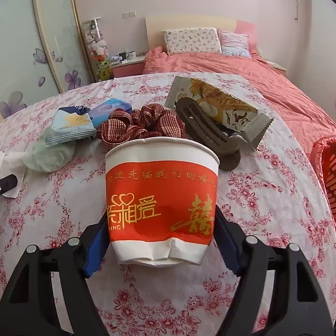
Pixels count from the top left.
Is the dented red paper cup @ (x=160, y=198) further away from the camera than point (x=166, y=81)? no
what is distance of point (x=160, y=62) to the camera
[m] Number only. 1.254
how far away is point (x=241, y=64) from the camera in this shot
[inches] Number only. 49.6
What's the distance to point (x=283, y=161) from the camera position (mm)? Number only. 154
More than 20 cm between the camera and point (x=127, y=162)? no
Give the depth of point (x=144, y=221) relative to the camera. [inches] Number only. 3.5
